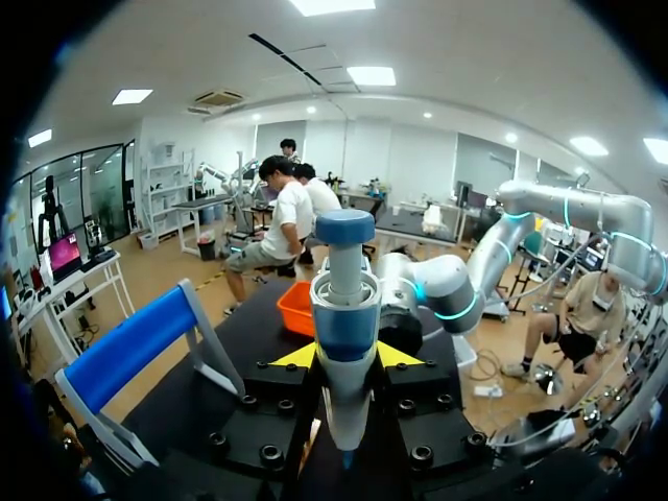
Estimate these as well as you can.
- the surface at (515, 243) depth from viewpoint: 0.5 m
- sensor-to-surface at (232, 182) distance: 2.5 m
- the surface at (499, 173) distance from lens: 4.1 m
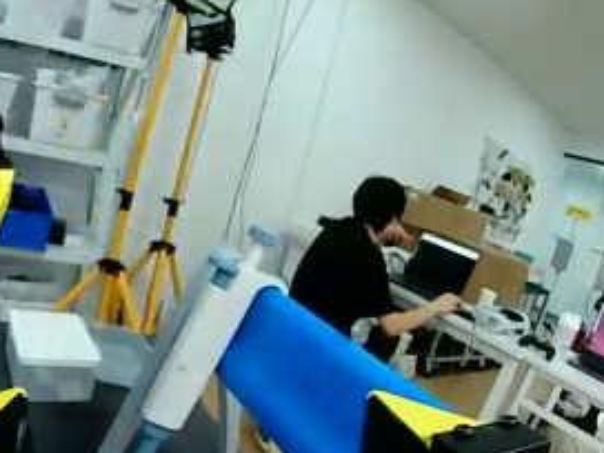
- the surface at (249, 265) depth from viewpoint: 0.3 m
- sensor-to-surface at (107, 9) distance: 1.6 m
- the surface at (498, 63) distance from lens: 4.1 m
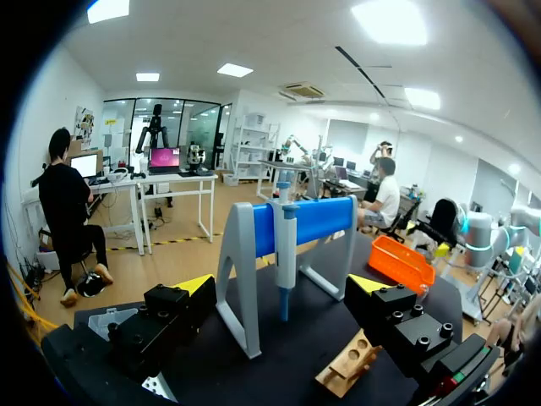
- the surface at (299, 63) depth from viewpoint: 2.2 m
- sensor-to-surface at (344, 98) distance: 3.4 m
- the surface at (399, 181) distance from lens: 4.2 m
